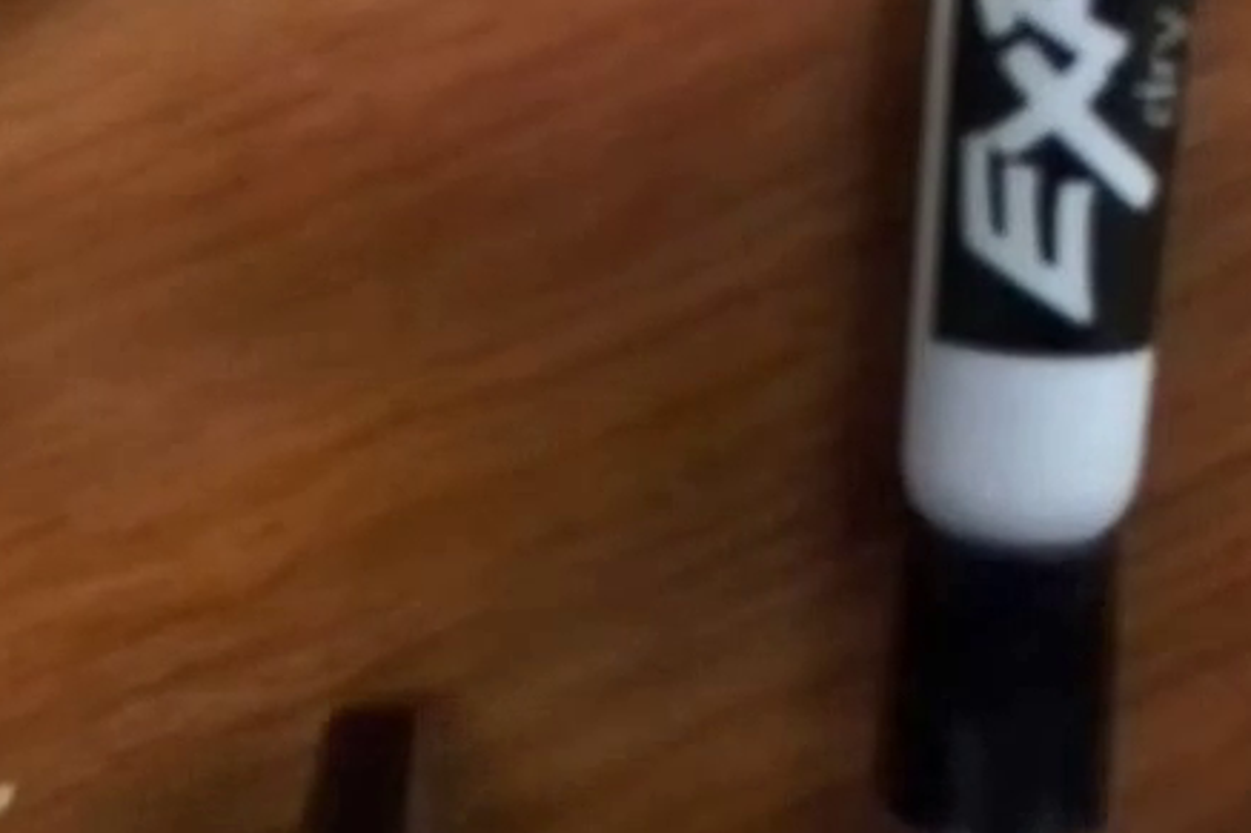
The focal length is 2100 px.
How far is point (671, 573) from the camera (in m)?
0.158
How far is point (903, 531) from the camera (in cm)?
15.8
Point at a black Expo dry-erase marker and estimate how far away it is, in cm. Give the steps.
Location: (1066, 24)
Opposite edges: (918, 183), (1167, 201)
Span in pixels = sqrt((1167 - 918)**2 + (201 - 183)**2) = 250 px
Real span ~ 1.6 cm
Depth = focal length * real span / span in pixels = 2100 * 1.6 / 250 = 13.4 cm
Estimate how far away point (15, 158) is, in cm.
14.3
